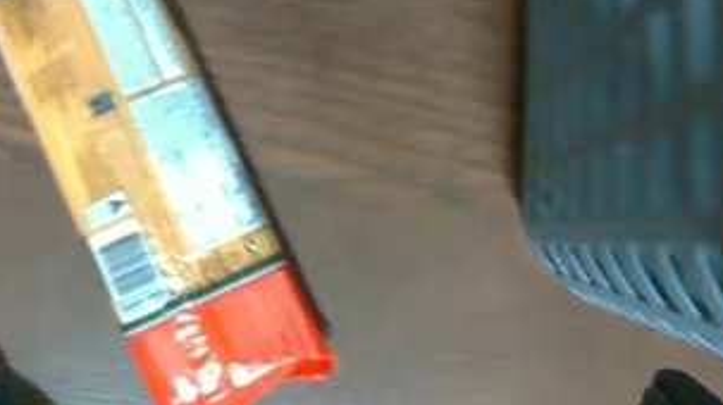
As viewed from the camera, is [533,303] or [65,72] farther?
[533,303]

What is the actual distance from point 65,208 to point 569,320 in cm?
26.8

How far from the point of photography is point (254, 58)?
1.336 ft

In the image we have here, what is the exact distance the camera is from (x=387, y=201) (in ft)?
1.356

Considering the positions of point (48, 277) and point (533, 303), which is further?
point (533, 303)

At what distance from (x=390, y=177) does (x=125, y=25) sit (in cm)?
15.7

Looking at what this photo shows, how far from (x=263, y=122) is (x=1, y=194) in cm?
14.1

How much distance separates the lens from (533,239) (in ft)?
1.332

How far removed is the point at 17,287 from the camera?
1.240 feet

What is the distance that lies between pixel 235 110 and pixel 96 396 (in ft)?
0.530

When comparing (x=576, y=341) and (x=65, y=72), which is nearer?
(x=65, y=72)

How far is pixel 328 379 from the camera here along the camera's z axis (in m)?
0.401

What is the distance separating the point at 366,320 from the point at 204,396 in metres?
0.092

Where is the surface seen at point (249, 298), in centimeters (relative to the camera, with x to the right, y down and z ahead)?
(-5.4, 4.5, 36.6)

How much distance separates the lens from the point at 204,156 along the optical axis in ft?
1.206

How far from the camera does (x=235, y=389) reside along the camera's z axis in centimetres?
36.5

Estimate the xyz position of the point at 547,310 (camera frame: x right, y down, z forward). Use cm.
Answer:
(9.5, 5.6, 42.3)

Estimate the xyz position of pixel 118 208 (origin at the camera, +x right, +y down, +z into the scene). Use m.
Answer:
(-0.117, 0.003, 0.361)

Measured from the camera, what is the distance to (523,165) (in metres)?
0.426

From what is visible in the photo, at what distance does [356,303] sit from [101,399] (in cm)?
13.7

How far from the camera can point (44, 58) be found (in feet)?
1.187
